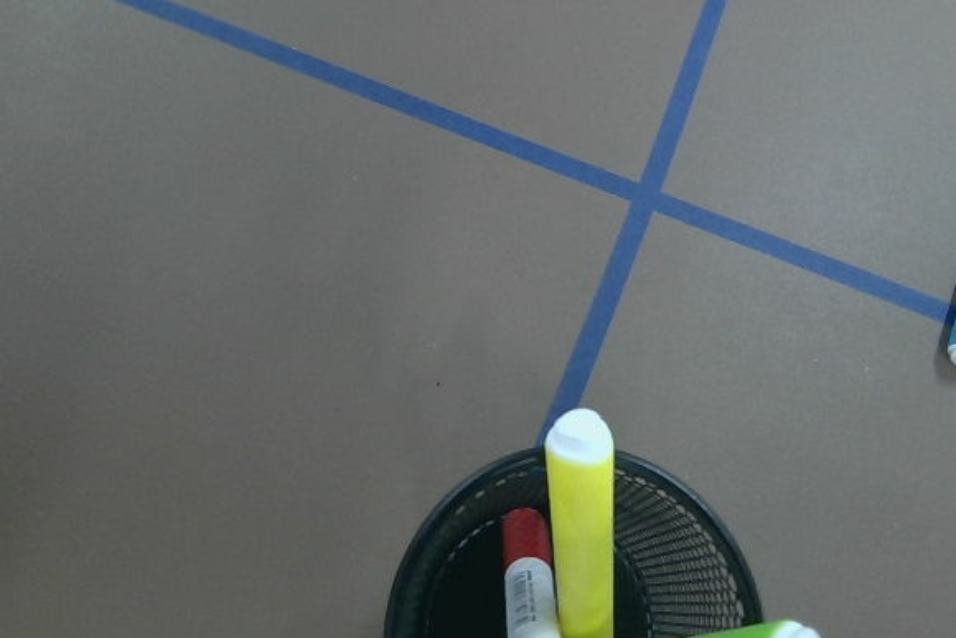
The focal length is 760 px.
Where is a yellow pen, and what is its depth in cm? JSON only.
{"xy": [581, 450], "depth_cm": 17.2}
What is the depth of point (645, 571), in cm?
26.4
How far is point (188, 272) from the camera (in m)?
0.302
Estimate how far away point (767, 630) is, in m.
0.165
